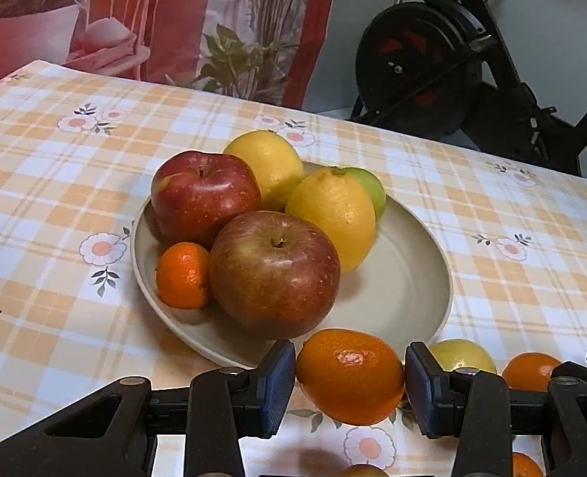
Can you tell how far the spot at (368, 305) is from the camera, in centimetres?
27.4 cm
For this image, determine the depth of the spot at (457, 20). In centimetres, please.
116.8 cm
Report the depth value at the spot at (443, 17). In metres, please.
1.190 m
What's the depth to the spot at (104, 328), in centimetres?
22.8 cm
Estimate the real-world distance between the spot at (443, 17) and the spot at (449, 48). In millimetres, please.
102 mm
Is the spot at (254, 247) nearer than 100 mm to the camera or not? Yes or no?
no
